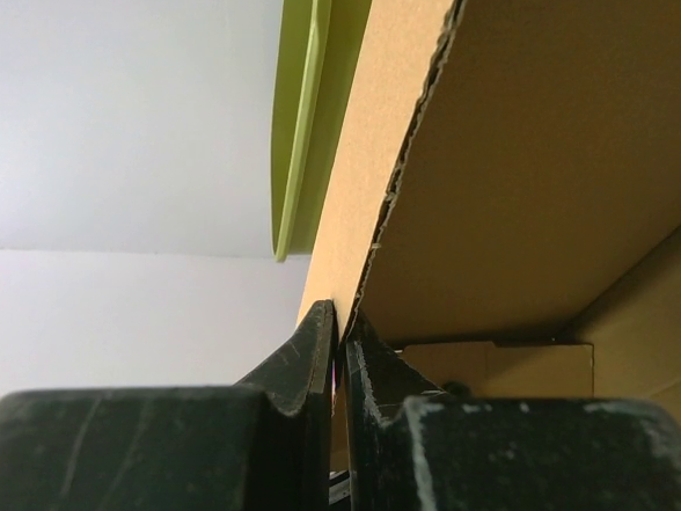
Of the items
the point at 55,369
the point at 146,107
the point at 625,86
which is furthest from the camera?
the point at 55,369

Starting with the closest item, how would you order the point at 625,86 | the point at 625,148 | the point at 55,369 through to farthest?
the point at 625,86
the point at 625,148
the point at 55,369

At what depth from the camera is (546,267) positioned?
0.213 meters

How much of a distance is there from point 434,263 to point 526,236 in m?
0.042

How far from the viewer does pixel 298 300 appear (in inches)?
39.24

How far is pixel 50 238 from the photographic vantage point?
91.0 centimetres

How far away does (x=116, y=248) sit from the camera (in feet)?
3.149

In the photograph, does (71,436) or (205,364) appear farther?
(205,364)

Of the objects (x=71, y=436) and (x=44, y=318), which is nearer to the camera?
(x=71, y=436)

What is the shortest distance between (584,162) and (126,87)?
2.148 ft

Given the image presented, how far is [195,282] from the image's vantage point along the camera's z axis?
0.973 meters

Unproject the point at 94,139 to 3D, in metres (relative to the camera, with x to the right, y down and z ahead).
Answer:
(-0.389, -0.183, 0.718)

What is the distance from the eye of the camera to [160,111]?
687 mm

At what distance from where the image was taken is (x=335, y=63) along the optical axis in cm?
32.1

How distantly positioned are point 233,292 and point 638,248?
0.849m

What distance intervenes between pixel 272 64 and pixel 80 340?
24.57 inches

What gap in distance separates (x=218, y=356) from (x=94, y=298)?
0.278 meters

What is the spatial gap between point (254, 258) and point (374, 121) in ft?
3.084

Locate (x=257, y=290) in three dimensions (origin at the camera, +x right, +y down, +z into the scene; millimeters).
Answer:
(-180, 76, 993)

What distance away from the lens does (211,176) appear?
31.94 inches

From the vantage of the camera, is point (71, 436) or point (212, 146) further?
point (212, 146)

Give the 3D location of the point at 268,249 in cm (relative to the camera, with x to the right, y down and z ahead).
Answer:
(-16.0, -1.3, 101.3)

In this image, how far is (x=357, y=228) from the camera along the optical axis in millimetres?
125
